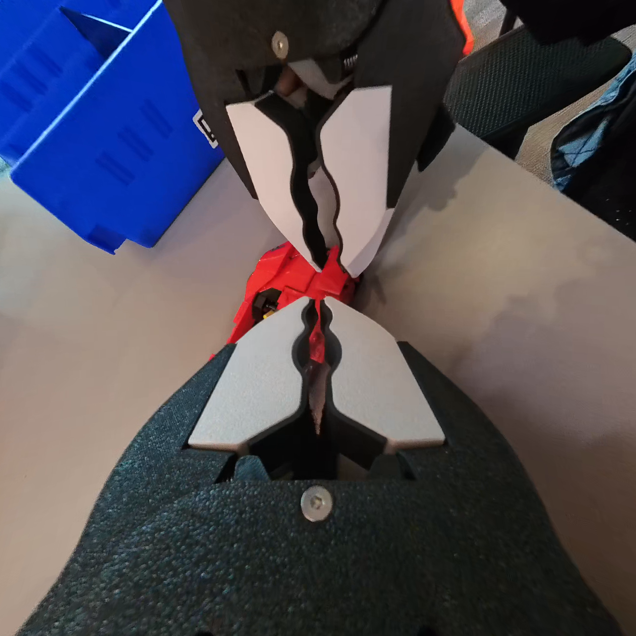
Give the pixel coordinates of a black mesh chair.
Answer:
[533, 86]

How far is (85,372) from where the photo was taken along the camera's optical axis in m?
0.233

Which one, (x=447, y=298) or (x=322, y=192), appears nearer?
(x=447, y=298)

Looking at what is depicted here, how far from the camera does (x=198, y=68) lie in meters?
0.101

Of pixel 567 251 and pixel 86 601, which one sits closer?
pixel 86 601

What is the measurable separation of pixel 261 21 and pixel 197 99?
1.80 inches

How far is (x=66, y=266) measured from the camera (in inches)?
10.96

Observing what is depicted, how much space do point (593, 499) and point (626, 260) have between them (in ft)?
0.420

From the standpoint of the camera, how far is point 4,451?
0.233m

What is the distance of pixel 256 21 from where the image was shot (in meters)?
0.079

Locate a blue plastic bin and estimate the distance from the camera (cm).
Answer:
[103, 137], 17.5 cm

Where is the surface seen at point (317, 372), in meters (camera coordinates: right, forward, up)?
(-0.001, 0.180, -0.037)

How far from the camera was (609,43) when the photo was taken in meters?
0.230

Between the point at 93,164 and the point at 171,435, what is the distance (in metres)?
0.208

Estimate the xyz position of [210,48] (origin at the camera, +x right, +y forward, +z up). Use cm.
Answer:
(-3.6, 8.9, 9.0)

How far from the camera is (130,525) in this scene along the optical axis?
50 mm

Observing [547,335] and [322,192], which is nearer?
[547,335]

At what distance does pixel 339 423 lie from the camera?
2.78 inches

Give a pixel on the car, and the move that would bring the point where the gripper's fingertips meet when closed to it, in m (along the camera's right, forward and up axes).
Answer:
(275,285), offset (-0.028, 0.032, 0.013)

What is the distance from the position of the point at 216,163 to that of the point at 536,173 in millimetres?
1065
